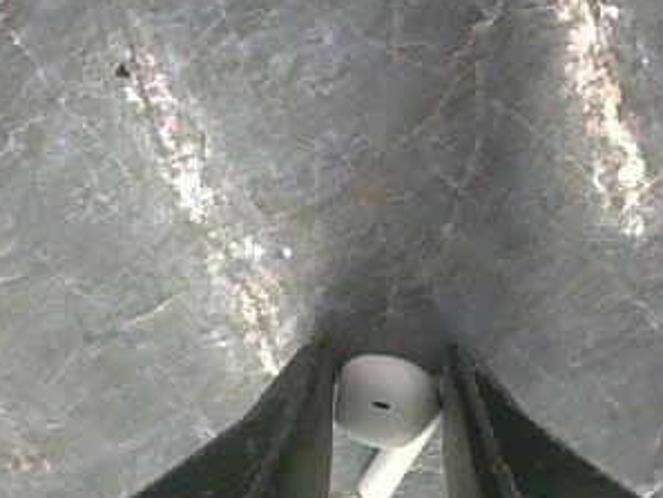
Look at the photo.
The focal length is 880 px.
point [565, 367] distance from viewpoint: 5.8 inches
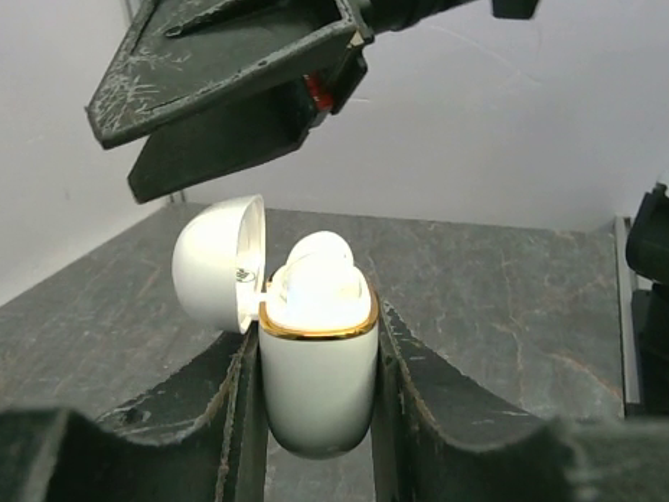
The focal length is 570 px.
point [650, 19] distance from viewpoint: 25.6 inches
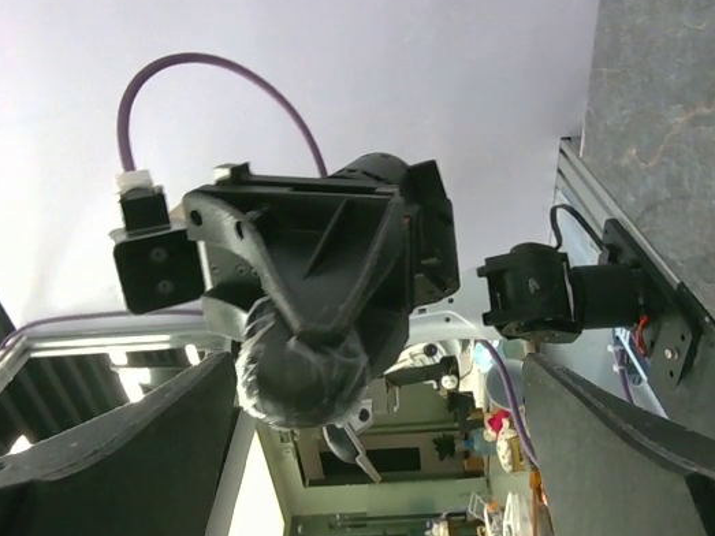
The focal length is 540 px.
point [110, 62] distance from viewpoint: 28.0 inches
